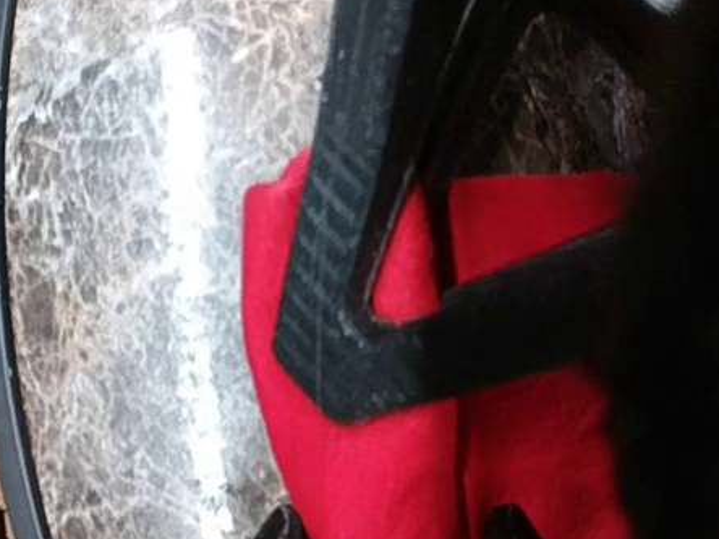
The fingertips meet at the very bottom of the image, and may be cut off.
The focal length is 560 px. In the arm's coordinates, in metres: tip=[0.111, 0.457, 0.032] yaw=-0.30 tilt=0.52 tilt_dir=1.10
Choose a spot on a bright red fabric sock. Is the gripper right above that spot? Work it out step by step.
Bright red fabric sock: at (376, 491)
Going straight down, the gripper lands at: (397, 521)
Gap right in the picture: about -0.003 m
Gap up in the picture: about 0.006 m
Picture right, in the arm's axes = (cos(yaw), sin(yaw)) = (cos(-0.30), sin(-0.30)) = (0.955, -0.296)
Picture up, in the arm's axes = (-sin(yaw), cos(yaw)) = (0.296, 0.955)
Move = gap right * picture right + gap up * picture up = -0.003 * (0.955, -0.296) + 0.006 * (0.296, 0.955) = (-0.001, 0.007) m
Target = tip + move = (0.111, 0.457) + (-0.001, 0.007) = (0.110, 0.464) m
Distance to move = sqrt((-0.001)^2 + 0.007^2) = 0.007 m
Lined up (within 0.02 m)? 0.007 < 0.02, so yes
